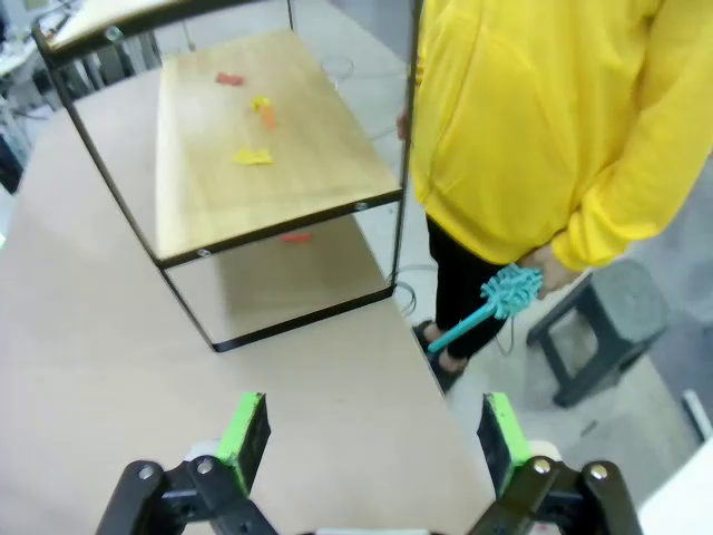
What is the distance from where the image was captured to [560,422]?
1.126m

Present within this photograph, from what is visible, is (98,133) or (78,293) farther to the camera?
(98,133)

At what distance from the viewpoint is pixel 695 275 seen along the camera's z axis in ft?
3.560

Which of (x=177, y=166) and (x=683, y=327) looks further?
(x=683, y=327)

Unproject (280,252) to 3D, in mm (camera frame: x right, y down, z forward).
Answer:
(-85, -35, 503)

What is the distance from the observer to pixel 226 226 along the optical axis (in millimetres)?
313

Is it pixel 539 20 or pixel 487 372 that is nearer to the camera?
pixel 539 20

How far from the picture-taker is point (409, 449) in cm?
34.2

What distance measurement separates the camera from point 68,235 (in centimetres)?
62.0

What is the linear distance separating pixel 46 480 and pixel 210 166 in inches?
17.44

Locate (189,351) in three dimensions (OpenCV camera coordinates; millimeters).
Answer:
(-183, 83, 442)

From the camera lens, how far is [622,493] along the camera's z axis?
0.227ft

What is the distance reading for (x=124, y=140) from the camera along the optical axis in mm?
768

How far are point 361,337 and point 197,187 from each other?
0.721 feet

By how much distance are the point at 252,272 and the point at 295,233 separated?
3.00 inches

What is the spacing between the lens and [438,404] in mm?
362

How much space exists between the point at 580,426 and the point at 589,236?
0.939 metres
